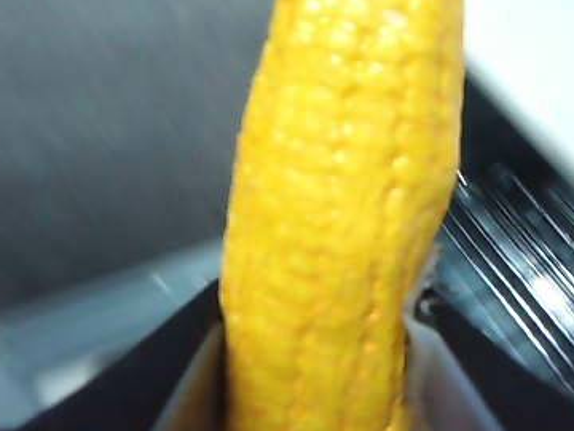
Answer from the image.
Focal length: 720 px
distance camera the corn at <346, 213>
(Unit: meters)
0.102 meters.

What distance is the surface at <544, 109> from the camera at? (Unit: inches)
I'd say 8.9 inches.

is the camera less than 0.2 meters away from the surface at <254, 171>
yes

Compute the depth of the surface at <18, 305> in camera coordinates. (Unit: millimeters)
Roughly 351 millimeters from the viewpoint.

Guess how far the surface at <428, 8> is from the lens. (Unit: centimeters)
10.2 centimeters, roughly.

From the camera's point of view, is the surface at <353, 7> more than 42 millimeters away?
yes

